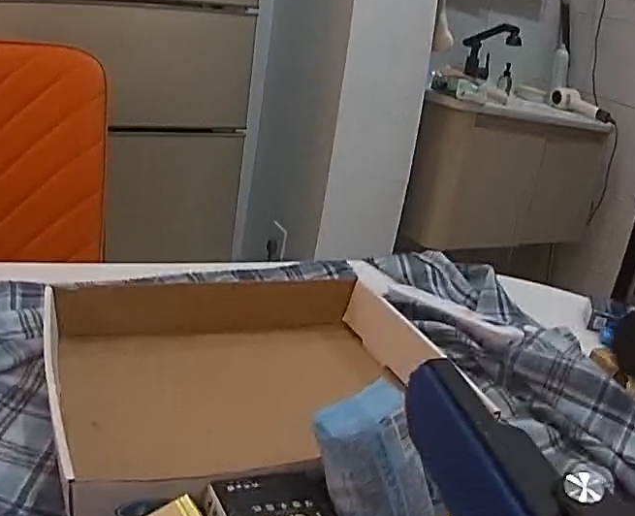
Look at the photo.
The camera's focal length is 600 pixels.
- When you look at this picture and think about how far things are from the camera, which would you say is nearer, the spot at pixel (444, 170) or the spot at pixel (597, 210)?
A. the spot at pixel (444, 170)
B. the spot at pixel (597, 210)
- A
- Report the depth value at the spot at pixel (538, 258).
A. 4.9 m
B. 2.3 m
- B
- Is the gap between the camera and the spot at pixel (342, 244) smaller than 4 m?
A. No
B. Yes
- B
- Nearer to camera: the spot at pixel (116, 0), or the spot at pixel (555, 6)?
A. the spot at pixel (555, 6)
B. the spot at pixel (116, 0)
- B
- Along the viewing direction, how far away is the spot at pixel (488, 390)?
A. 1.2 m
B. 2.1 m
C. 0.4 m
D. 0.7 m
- C
